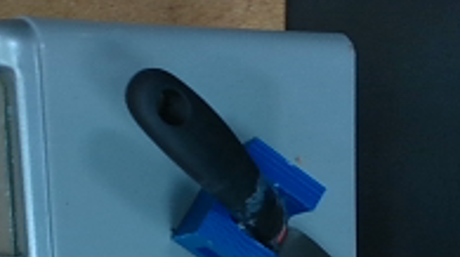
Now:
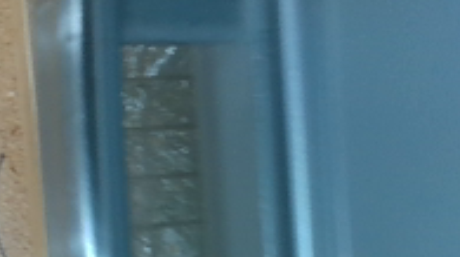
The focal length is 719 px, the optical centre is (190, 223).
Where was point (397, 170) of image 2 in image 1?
out of view
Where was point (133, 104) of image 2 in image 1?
out of view
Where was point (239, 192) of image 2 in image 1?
out of view
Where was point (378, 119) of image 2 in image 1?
out of view
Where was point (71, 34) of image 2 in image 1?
out of view
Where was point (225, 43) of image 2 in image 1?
out of view
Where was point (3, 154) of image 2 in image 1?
out of view
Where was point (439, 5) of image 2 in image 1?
out of view
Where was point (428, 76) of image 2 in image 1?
out of view
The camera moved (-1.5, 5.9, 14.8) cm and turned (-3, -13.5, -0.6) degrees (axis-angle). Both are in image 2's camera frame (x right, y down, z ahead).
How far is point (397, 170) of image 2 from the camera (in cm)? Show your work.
In image 1: out of view, so can't triangulate
Depth ≈ 17.0 cm
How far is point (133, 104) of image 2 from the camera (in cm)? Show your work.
In image 1: out of view, so can't triangulate
Depth ≈ 32.8 cm
